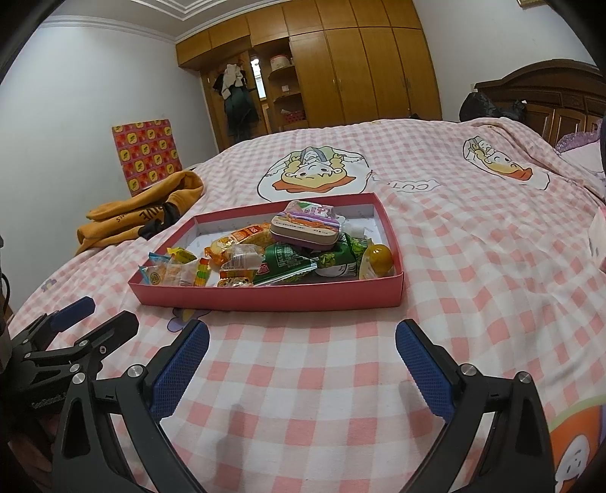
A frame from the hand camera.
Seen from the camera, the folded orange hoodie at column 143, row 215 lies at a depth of 505 millimeters.
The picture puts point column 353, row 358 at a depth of 141 millimeters.
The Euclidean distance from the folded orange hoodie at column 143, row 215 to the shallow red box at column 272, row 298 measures 534 millimeters.
